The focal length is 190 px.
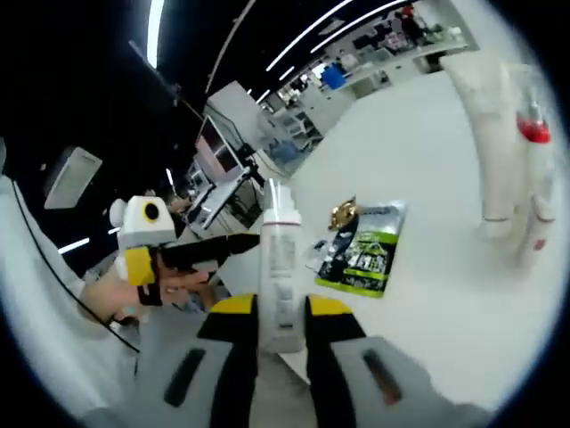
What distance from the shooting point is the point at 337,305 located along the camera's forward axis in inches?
3.57

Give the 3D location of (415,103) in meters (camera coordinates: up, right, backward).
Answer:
(0.361, 0.437, -0.420)

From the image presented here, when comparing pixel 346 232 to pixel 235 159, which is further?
pixel 235 159

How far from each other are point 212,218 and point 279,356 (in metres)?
0.464

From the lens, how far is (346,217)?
31.7cm

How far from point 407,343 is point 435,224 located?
0.151 metres

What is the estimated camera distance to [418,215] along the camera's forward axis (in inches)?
8.40

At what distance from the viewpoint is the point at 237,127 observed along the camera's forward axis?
414.0cm

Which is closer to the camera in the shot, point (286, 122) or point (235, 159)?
point (235, 159)

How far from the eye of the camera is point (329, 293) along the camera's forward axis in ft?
0.775

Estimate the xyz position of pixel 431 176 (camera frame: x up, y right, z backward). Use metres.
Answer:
(0.061, 0.245, -0.232)

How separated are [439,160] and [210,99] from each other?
501.4cm

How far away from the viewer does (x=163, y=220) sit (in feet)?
0.668

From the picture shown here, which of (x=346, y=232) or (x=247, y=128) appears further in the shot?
(x=247, y=128)

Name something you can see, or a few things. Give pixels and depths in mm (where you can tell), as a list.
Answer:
- white pump bottle (280,259): 109 mm
- clear red-capped bottle (534,144)
- tall white tube (494,134)

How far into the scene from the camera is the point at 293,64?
13.284 ft

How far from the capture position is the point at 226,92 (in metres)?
3.986

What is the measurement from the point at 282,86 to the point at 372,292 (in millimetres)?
5755
